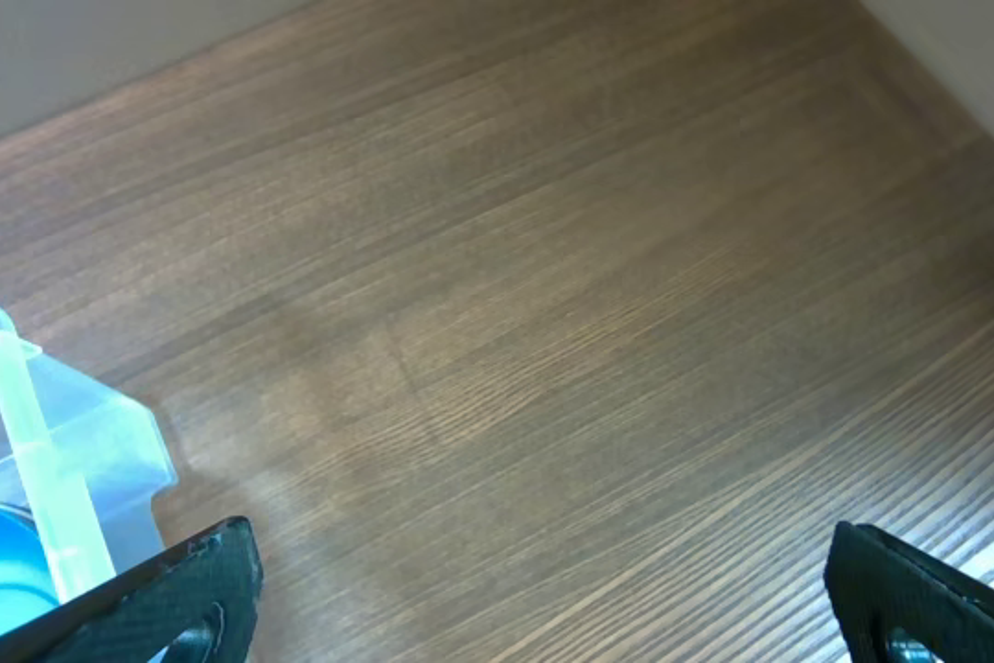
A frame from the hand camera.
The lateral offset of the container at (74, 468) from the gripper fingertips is 22.4 cm left.
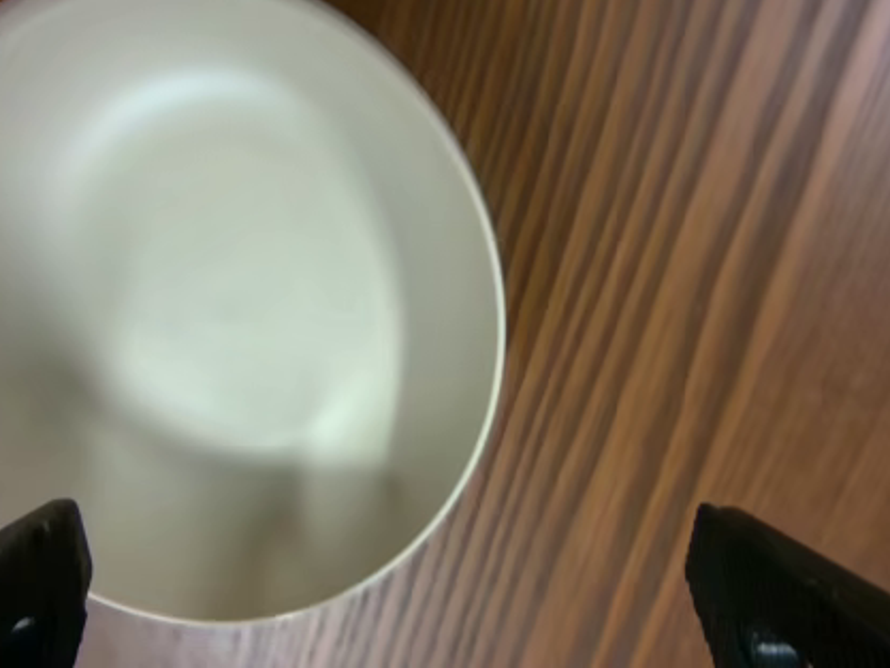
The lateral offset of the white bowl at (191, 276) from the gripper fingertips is 8.0 cm left.
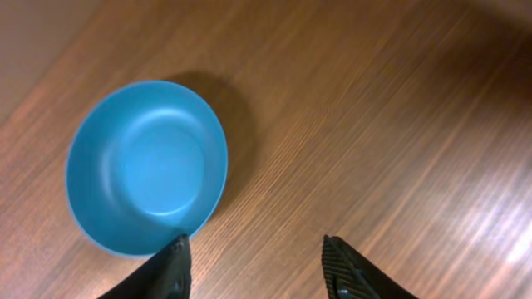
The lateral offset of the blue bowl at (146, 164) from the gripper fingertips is 15.4 cm left.
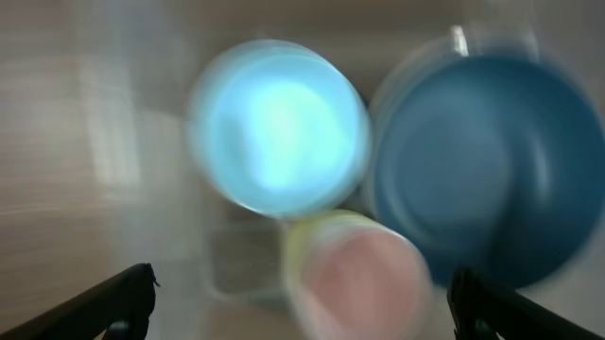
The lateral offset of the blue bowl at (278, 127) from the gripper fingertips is 2.1 cm left.
